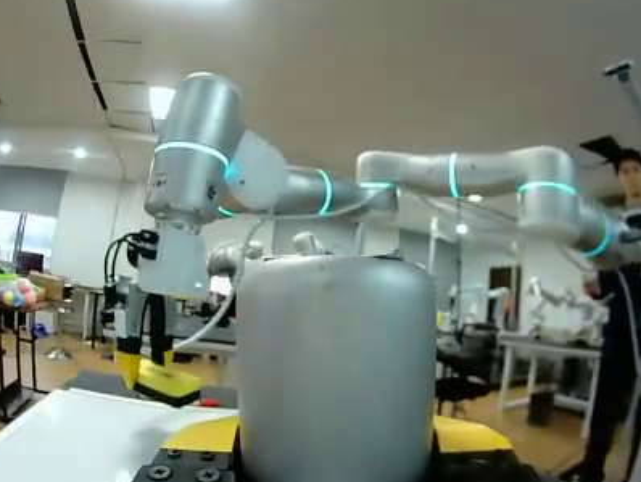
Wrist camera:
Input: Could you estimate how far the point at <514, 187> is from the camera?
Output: 0.60 metres
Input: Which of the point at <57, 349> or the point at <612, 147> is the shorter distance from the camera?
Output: The point at <612, 147>
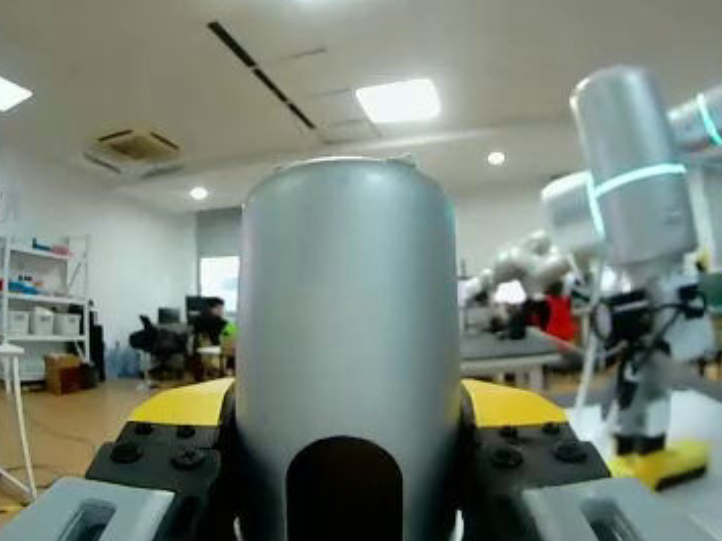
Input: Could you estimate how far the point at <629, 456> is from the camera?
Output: 0.34 metres
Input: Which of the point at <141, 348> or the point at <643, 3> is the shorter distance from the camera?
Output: The point at <643, 3>
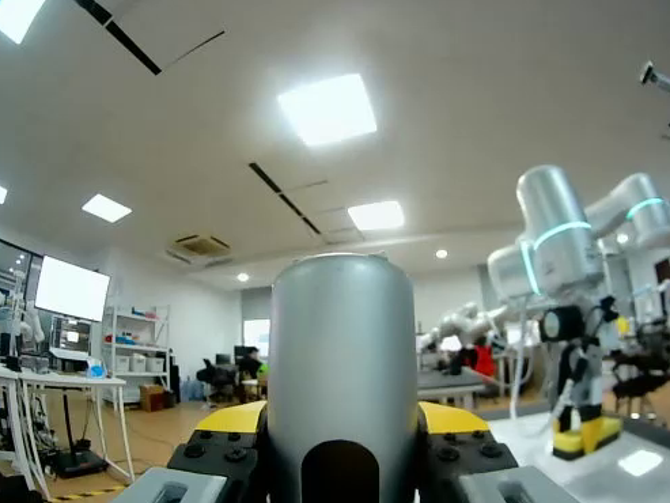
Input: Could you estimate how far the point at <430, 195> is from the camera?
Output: 3.13 metres
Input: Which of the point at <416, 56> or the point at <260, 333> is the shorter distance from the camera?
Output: The point at <416, 56>
